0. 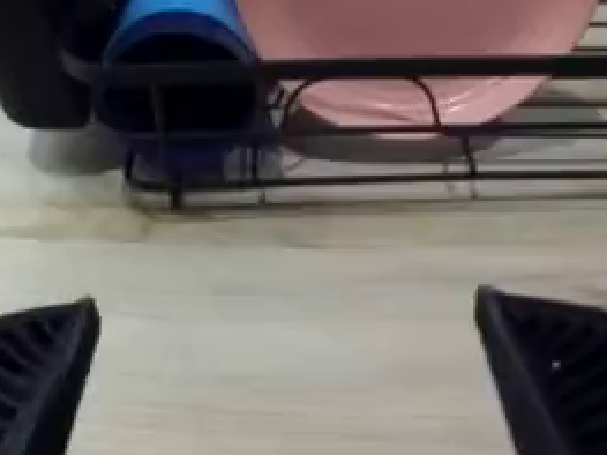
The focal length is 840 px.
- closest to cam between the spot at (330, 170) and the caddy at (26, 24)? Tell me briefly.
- That would be the caddy at (26, 24).
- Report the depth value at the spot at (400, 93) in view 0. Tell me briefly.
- 0.436 metres, roughly.
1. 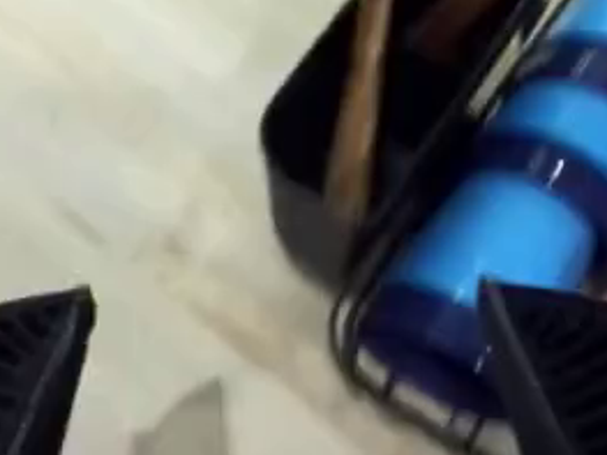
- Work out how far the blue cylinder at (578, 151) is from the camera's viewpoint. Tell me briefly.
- The blue cylinder at (578, 151) sits about 0.337 metres away.
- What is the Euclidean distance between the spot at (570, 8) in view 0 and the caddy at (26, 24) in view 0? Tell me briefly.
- That's roughly 0.258 metres.
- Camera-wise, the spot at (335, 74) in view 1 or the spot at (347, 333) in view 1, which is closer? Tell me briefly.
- It looks like the spot at (335, 74) in view 1 is nearer.
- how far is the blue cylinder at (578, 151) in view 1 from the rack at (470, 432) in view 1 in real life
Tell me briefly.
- 0.141 metres
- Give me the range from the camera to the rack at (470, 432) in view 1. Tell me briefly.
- It's 0.395 metres away.
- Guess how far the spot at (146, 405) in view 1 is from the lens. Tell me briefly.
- About 0.384 metres.
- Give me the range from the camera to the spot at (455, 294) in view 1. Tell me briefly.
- 0.316 metres, roughly.
